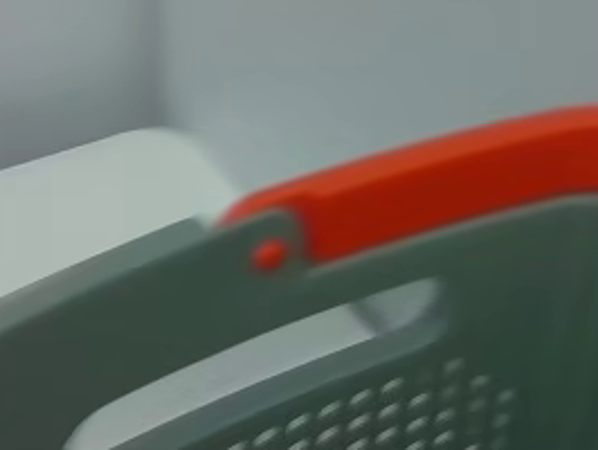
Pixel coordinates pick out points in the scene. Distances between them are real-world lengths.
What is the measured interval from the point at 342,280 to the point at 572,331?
8.8 cm

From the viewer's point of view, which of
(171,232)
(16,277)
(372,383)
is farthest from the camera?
(16,277)

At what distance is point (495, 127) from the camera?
0.364 metres

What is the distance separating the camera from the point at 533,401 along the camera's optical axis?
42.2cm

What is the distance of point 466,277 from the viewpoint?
0.377m

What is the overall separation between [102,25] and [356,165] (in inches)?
14.33

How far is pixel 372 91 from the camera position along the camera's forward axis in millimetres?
548

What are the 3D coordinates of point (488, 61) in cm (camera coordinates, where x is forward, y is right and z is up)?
(47.3, 6.6, 5.7)

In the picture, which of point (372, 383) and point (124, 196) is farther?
point (124, 196)

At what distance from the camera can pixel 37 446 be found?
0.324 metres

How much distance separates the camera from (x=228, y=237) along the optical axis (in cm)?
32.9

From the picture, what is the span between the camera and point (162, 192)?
0.648 meters

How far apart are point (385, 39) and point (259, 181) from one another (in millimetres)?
148

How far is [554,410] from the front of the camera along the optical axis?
0.426 metres

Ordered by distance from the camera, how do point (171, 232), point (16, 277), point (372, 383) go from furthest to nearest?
point (16, 277) → point (372, 383) → point (171, 232)

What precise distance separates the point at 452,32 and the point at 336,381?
16.2cm

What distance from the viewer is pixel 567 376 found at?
41.7 cm

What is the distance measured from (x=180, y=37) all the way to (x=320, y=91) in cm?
12.2

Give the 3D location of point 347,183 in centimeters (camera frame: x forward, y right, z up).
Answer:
(34.3, 1.2, 1.1)

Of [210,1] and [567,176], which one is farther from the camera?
[210,1]

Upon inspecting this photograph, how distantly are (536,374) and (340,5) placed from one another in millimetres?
193

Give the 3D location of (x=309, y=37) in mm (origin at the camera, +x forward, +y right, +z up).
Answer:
(572, 4, 79)
